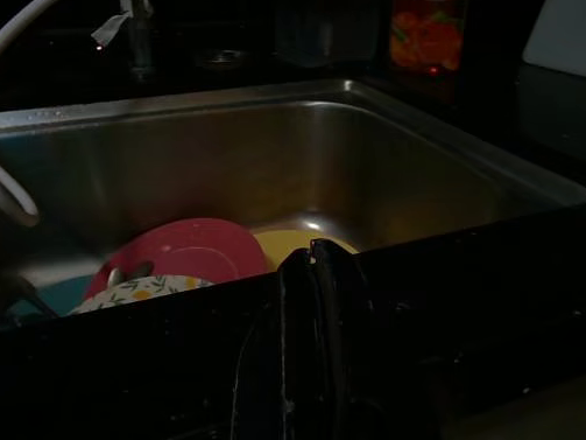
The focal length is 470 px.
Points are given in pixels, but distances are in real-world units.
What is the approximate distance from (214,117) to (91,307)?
257 millimetres

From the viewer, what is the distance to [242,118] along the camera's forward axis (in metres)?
0.579

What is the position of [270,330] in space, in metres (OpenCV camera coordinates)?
(-0.004, 0.018, 0.081)

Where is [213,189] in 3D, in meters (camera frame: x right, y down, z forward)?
(-0.103, -0.040, 0.611)

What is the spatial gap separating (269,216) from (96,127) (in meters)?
0.250

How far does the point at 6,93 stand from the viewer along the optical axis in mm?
516

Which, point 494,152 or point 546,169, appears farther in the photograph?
point 494,152

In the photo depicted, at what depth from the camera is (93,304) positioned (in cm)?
50.5

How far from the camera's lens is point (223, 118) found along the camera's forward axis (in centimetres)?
57.2

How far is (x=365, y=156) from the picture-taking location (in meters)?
0.572

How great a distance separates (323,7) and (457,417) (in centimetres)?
53.4

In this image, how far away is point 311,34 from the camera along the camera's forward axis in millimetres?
605

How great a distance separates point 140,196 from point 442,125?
362mm

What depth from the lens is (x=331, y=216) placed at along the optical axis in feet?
2.091

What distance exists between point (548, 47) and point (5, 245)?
2.311ft

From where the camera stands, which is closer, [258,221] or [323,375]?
[323,375]

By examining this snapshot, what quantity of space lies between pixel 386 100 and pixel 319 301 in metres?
0.506

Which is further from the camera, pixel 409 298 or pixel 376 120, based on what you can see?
pixel 376 120

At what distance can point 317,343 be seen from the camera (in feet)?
0.250

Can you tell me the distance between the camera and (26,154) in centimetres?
51.0

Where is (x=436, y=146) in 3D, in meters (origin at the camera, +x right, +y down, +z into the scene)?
(0.141, -0.073, 0.465)

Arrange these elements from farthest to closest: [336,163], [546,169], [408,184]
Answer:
1. [336,163]
2. [408,184]
3. [546,169]

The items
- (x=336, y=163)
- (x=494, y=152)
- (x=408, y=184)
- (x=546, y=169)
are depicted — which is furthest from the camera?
(x=336, y=163)
